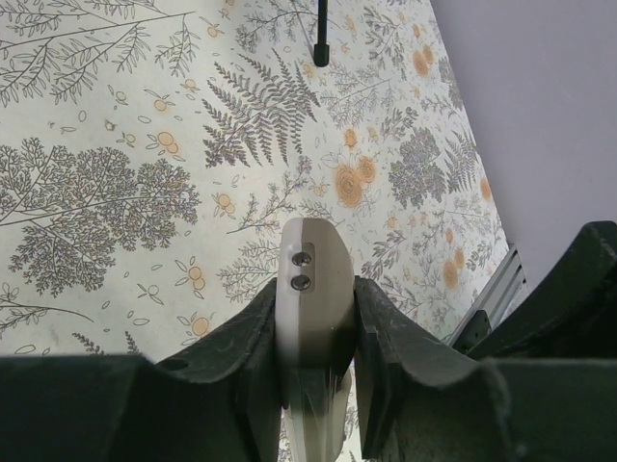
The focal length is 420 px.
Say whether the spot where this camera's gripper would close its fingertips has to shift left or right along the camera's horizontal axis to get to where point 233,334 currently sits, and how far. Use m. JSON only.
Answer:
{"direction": "left", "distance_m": 0.023}

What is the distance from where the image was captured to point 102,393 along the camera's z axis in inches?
1.32

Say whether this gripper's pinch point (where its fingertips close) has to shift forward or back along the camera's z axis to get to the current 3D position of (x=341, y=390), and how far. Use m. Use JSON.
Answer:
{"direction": "back", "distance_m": 0.031}

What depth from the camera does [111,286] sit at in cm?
25.3

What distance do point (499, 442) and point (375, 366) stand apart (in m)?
0.06

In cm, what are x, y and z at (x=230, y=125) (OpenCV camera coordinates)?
(-6.1, -8.4, 33.5)

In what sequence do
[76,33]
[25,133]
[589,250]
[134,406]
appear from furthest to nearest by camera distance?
[76,33], [25,133], [589,250], [134,406]

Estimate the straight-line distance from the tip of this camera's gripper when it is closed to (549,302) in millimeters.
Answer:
88

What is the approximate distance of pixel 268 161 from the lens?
0.36 meters

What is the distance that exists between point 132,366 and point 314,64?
0.43m

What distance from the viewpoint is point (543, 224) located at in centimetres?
69.7

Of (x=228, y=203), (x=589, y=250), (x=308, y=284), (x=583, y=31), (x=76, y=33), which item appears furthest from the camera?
(x=583, y=31)

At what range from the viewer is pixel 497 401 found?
3.2 cm

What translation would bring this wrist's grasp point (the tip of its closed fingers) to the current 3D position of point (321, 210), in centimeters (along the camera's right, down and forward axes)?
(0.7, -4.0, 24.5)

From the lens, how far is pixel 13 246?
0.22 m

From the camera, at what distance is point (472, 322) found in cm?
55.9

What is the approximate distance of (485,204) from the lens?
67.3cm

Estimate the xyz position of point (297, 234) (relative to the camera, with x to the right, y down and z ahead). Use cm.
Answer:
(-0.3, 0.1, 11.9)

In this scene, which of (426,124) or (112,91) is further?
(426,124)

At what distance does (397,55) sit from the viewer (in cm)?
54.8

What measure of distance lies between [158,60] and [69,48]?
57mm

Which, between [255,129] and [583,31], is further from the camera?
[583,31]

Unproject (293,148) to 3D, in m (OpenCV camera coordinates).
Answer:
(-0.013, -0.075, 0.381)

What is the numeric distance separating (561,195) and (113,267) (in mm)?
679

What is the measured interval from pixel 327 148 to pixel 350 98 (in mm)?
80

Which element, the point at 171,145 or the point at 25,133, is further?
the point at 171,145

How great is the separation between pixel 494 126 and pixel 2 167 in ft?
2.23
